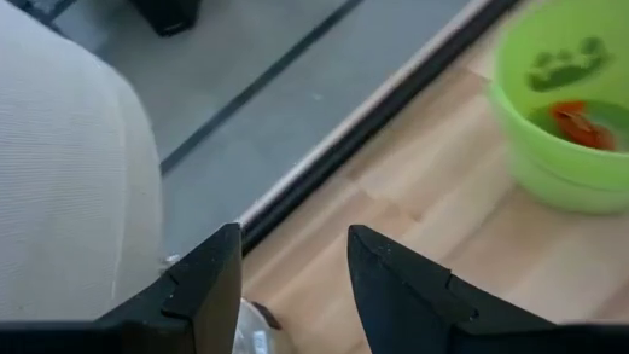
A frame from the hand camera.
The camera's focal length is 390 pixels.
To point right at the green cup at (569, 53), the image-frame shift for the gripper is up.
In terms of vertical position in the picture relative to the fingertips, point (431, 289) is further down.
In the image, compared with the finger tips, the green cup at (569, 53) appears higher.
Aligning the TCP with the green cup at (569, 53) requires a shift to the right.
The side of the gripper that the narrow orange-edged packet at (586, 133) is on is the right.
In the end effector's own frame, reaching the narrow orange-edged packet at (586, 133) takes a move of 254 mm right, 22 mm down and 211 mm forward.
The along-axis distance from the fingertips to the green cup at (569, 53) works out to 233 mm.
